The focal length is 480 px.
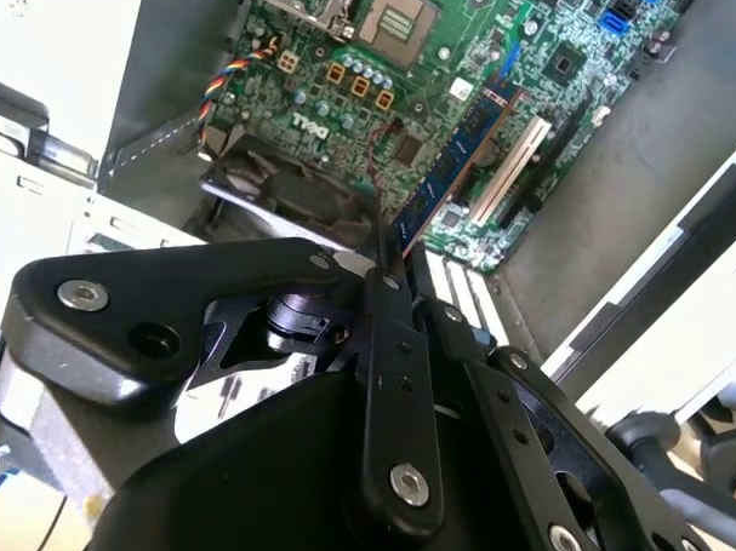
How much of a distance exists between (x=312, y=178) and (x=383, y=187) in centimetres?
8.5

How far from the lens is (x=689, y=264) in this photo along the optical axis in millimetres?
214

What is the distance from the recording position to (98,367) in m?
0.064

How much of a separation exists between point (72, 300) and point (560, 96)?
13.22 inches

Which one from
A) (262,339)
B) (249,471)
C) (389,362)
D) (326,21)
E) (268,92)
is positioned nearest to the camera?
(249,471)

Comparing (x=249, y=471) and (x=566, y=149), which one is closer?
(x=249, y=471)

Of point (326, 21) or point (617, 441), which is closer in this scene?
point (326, 21)

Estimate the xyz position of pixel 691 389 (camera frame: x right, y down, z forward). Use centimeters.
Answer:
(32.7, 11.5, 47.7)

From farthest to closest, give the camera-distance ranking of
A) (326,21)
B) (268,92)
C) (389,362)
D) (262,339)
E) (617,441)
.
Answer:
1. (617,441)
2. (268,92)
3. (326,21)
4. (262,339)
5. (389,362)

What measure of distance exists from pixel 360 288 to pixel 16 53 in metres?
0.174

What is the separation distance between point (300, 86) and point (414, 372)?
0.929 feet

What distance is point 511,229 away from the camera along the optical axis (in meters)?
0.375

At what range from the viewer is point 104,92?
193 mm

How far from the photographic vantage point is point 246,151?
0.877ft

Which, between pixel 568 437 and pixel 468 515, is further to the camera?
pixel 568 437

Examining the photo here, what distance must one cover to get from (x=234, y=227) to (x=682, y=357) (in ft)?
1.455

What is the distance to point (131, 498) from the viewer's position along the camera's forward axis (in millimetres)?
54

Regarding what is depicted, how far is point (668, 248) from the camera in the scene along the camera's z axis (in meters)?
0.214

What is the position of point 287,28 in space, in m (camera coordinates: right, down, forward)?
(-0.051, -0.159, 0.306)

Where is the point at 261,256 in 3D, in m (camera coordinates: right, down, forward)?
(-0.023, -0.004, 0.104)

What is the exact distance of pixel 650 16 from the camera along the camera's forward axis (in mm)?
301

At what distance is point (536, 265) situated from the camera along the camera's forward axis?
0.345 m

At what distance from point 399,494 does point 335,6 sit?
1.004 feet
